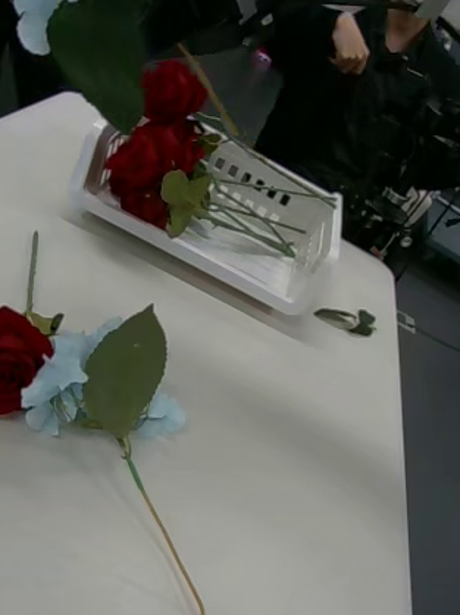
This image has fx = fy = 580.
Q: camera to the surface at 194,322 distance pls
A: Around 738mm.
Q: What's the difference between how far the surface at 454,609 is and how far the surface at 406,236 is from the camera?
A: Around 309mm.
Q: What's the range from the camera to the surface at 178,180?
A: Around 786mm.
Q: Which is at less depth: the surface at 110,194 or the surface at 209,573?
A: The surface at 209,573.
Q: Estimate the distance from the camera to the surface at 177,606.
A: Around 429mm.
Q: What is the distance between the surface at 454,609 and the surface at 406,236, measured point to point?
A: Around 1094mm.
